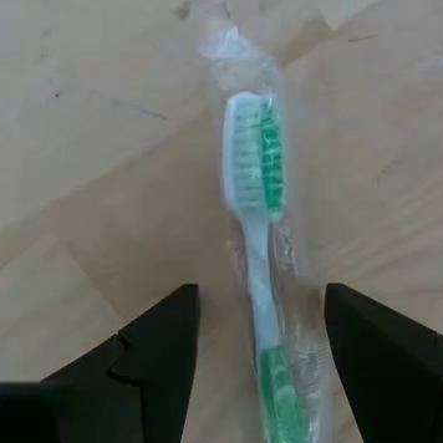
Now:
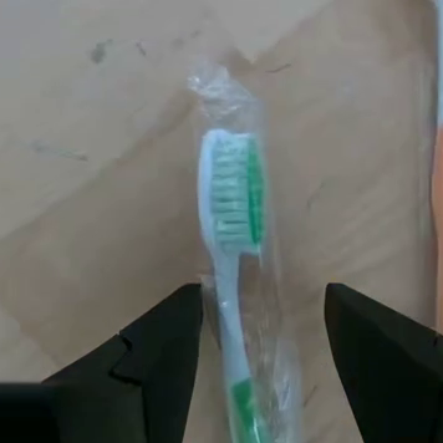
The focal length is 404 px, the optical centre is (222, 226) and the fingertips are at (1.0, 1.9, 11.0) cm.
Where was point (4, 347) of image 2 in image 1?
[68, 298]
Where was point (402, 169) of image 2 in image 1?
out of view
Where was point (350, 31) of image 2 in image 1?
[437, 5]
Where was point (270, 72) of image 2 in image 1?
[352, 41]
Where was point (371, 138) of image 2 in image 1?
out of view
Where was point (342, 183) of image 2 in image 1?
[414, 159]
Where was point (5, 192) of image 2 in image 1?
[81, 144]
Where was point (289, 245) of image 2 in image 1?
[353, 217]
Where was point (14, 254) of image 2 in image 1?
[85, 206]
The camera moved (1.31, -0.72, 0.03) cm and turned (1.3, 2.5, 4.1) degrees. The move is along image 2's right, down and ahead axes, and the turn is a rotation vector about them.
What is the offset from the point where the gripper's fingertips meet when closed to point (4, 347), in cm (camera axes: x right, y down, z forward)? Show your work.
Same point in image 1: (68, 298)
Lens distortion: small
Corrected for the turn = (68, 298) rotated by (-1.3, -2.5, -4.1) degrees = (53, 321)
Shift in x = 53 − 4 = 49 px
Pixels from centre = 53 − 222 = -169 px
Depth = (focal length × move right − pixels from centre × move ahead) / shift = (404 × 1.31 − (-169) × 0.03) / 49 = (529.24 − (-5.07)) / 49 = 534.31 / 49 = 10.9 cm
Right of the camera = (x − centre x) × depth / focal length = (4 − 222) × 10.9 / 404 = -5.9 cm
Down from the camera = (y − centre y) × depth / focal length = (347 − 226) × 10.9 / 404 = 3.3 cm
Offset = (right, down, depth) − fingertips = (-5.9, 3.3, 10.9) − (1.0, 1.9, 11.0) = (-6.9, 1.4, -0.1) cm
Would the fingertips close on that exact spot? no
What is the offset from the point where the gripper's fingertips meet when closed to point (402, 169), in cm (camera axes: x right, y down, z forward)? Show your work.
Same point in image 1: out of view, so can't triangulate
Depth by eye ≈ 11.1 cm
Right of the camera = (x − centre x) × depth / focal length = (402 − 222) × 11.1 / 404 = 4.9 cm
Down from the camera = (y − centre y) × depth / focal length = (169 − 226) × 11.1 / 404 = -1.6 cm
Offset = (right, down, depth) − fingertips = (4.9, -1.6, 11.1) − (1.0, 1.9, 11.0) = (3.9, -3.5, 0.1) cm
Would the fingertips close on that exact spot? no
